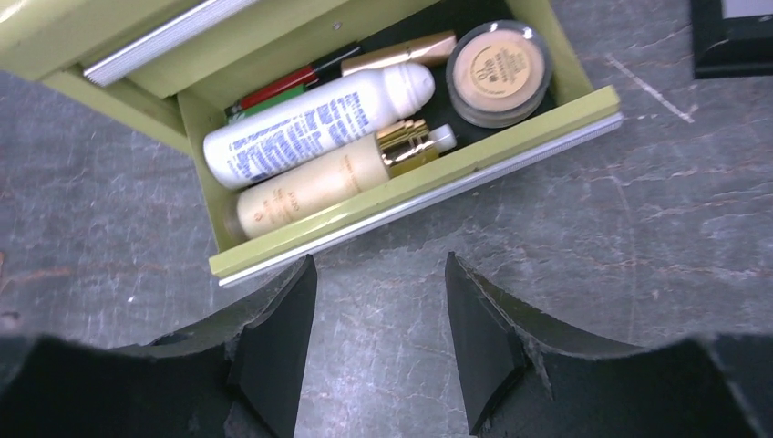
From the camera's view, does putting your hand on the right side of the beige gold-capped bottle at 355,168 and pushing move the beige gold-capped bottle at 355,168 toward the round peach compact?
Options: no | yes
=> no
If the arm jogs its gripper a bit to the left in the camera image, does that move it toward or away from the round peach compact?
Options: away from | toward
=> away from
